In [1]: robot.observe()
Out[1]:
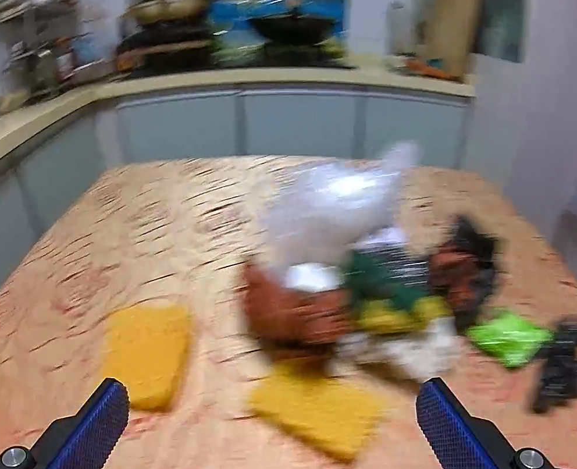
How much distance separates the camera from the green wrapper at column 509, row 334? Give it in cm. 22.9
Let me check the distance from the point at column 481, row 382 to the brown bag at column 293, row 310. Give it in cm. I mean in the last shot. 15.5
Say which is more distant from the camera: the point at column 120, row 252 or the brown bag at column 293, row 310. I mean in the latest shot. point at column 120, row 252
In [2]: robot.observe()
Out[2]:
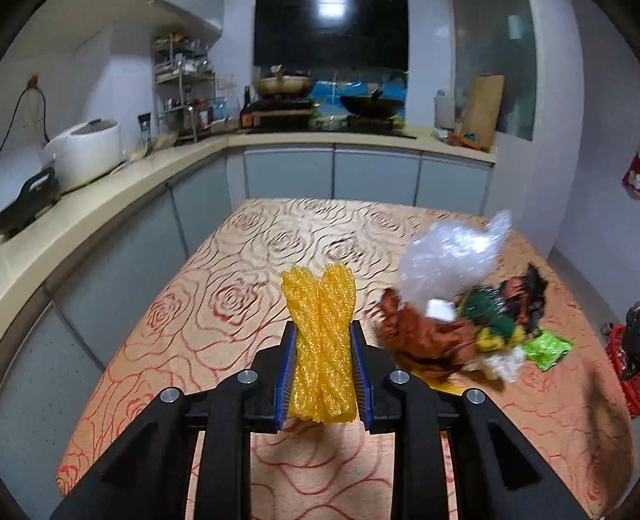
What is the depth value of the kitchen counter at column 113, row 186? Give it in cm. 41.2
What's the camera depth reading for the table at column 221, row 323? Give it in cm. 25.6
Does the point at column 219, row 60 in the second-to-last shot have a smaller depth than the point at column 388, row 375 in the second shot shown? Nope.
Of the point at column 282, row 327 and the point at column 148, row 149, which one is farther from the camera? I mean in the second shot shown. point at column 148, row 149
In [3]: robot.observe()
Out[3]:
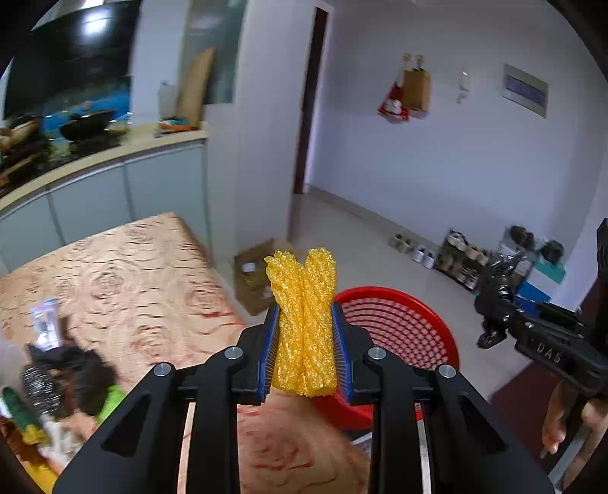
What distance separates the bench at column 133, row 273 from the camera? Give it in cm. 28.2
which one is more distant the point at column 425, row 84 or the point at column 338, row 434 point at column 425, row 84
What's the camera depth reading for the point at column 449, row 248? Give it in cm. 145.4
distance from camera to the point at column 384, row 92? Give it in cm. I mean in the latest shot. 149.4
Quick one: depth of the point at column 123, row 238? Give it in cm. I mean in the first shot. 37.0
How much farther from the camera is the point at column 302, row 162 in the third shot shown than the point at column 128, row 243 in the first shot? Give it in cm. 188.0
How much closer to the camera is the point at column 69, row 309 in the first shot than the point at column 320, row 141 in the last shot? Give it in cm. 187.0
